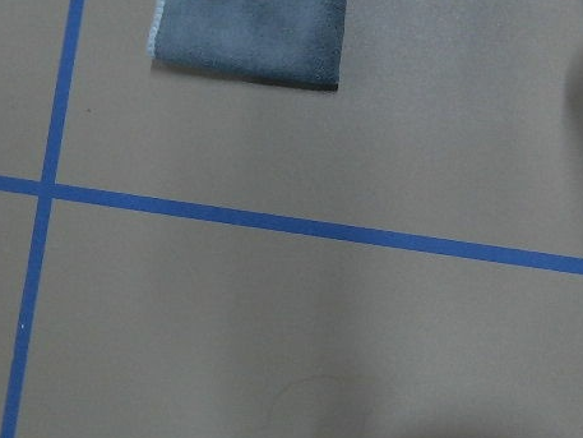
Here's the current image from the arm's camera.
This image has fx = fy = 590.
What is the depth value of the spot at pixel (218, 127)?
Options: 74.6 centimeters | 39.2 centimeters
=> 39.2 centimeters
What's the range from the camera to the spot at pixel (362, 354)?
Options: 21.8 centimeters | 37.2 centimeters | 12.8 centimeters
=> 37.2 centimeters
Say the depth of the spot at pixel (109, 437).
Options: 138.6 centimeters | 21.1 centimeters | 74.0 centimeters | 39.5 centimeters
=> 39.5 centimeters
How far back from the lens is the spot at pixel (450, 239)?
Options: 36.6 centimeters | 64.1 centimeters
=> 36.6 centimeters
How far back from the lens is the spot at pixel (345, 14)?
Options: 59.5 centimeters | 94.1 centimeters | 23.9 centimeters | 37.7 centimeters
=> 37.7 centimeters
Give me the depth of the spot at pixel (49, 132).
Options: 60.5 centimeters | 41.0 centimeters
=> 41.0 centimeters
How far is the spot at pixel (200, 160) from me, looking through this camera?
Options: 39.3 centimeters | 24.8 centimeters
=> 39.3 centimeters
